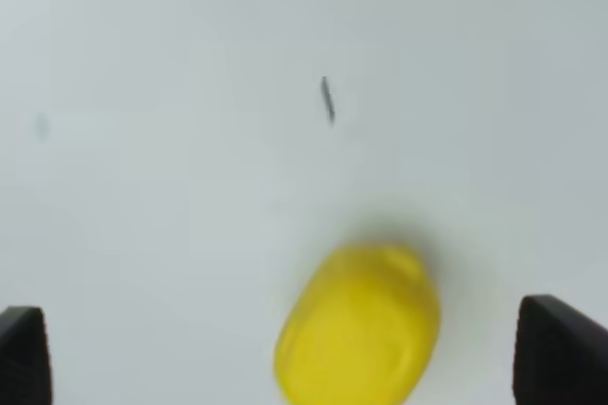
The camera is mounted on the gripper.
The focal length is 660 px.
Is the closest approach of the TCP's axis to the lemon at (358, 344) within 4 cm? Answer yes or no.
No
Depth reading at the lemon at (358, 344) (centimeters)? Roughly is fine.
Roughly 26 cm
